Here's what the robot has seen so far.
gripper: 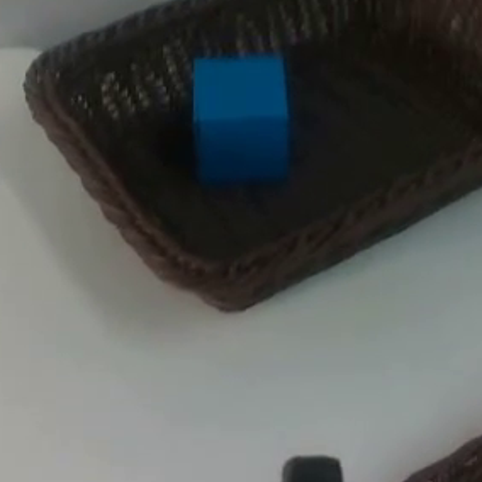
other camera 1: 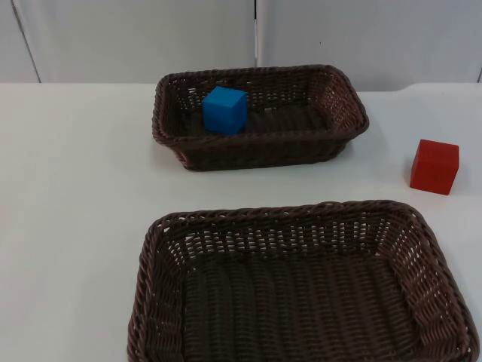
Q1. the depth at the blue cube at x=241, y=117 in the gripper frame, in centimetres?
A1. roughly 54.1 centimeters

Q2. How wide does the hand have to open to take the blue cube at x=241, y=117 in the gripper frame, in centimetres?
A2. roughly 5.0 centimeters

